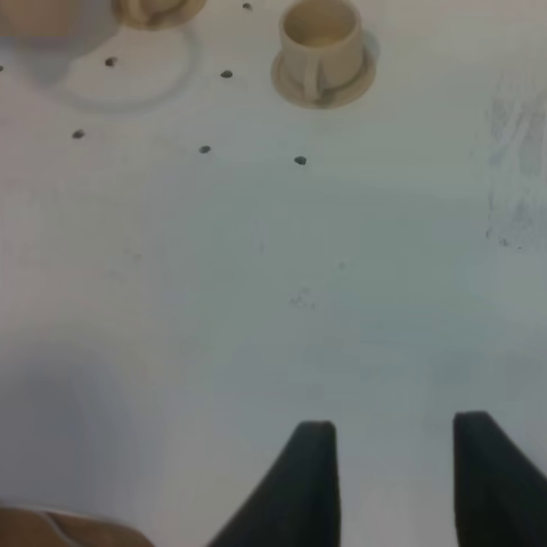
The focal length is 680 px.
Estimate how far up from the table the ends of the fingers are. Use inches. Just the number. 8.5
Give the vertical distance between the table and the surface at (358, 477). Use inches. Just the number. 0.0
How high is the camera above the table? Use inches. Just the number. 13.2
